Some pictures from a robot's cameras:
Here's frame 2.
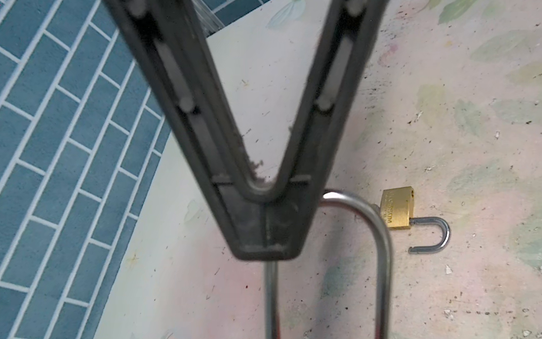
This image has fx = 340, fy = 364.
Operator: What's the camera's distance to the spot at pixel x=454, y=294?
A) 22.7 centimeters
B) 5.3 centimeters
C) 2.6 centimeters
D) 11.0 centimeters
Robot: A
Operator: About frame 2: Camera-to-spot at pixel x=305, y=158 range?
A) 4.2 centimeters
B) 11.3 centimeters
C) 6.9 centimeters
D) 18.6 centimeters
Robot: C
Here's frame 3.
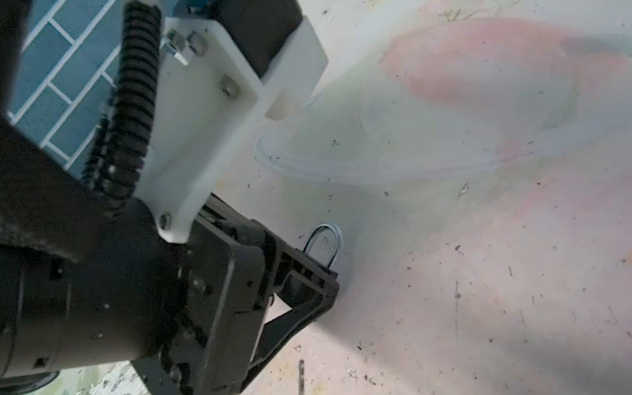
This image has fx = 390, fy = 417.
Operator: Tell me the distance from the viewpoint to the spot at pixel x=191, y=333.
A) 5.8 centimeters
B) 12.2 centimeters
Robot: B
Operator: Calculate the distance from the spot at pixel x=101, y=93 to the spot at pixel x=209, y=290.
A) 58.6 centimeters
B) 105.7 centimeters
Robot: A
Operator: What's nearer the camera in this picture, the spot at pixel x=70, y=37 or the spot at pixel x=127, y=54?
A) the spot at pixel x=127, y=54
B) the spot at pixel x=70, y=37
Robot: A
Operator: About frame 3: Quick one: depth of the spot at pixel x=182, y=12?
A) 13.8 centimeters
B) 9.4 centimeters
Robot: A
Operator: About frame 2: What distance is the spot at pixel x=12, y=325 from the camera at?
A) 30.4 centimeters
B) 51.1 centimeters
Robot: B
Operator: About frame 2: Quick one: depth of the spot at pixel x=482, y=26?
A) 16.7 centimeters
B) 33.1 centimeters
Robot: B
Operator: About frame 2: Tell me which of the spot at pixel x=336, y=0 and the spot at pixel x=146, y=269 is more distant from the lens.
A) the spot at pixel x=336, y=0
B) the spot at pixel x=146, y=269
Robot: B
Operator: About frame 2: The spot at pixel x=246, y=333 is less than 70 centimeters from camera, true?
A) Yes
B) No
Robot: A
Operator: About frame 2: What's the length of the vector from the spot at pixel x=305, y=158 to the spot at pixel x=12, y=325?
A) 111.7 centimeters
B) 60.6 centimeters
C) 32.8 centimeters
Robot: B
